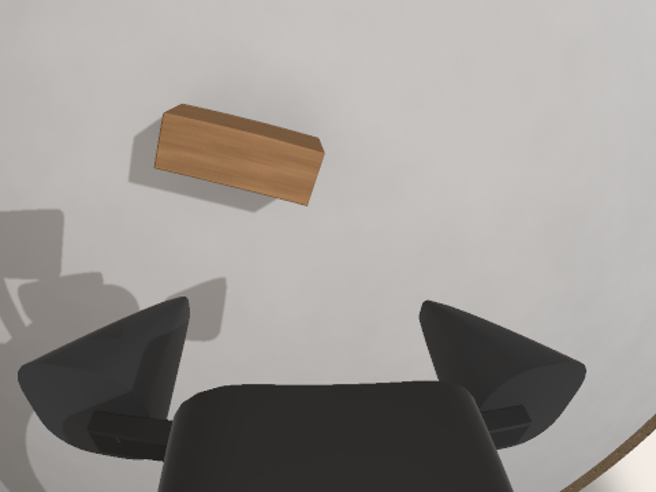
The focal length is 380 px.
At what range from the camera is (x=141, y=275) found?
19.8 centimetres

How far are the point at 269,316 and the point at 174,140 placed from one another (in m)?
0.121

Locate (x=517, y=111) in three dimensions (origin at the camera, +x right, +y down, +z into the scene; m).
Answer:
(0.101, -0.070, 0.174)

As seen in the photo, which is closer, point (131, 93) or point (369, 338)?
point (131, 93)

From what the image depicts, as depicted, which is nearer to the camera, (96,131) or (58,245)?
(96,131)

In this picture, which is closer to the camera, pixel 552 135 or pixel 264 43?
pixel 264 43

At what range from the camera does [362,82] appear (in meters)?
0.162

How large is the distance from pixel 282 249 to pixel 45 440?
1.144ft

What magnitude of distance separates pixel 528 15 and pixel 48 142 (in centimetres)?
25.7

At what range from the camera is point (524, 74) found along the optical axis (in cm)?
16.4

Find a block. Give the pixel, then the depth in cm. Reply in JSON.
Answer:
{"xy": [238, 153], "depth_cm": 14.2}

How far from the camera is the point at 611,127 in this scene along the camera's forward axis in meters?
0.181

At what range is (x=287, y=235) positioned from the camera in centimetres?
19.5

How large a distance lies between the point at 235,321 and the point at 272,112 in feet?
0.407

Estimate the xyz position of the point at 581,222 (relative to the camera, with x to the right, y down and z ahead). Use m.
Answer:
(0.167, -0.015, 0.211)

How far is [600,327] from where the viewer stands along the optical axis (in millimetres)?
265

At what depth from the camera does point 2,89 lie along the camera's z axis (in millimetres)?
135

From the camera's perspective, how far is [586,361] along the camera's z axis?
286 mm
